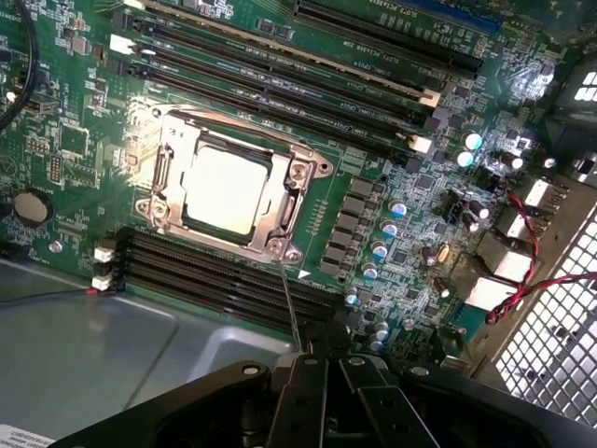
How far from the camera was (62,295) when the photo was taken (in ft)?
0.730

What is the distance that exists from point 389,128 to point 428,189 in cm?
4.0

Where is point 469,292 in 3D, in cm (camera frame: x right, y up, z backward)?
(8.8, -3.3, -18.8)

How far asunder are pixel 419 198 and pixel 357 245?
43mm

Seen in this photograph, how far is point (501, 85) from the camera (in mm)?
175

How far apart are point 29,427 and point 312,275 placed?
0.496ft

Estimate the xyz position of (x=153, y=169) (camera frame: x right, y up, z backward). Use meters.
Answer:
(-0.082, 0.033, -0.208)

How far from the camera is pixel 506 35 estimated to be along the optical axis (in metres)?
0.168

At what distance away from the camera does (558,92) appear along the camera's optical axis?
0.175 metres

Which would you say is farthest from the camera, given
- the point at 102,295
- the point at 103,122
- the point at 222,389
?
the point at 102,295

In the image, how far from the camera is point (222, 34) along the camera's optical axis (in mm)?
177

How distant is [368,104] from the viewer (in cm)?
18.2

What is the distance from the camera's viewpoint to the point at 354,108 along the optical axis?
0.185 metres

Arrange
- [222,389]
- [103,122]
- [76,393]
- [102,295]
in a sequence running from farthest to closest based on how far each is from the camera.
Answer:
[102,295] → [103,122] → [76,393] → [222,389]

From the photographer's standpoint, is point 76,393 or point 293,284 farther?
point 293,284

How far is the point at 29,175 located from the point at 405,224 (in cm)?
22.4

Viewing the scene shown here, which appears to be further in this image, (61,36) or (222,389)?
(61,36)

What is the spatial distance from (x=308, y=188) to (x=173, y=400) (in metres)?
0.136

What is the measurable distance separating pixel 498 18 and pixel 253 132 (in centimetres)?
12.0

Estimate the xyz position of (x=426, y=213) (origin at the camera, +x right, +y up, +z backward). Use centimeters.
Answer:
(7.1, 0.8, -20.3)

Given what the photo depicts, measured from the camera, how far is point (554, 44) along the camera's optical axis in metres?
0.167

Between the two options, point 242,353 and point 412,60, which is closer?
point 412,60

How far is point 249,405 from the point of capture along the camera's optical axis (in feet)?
0.321
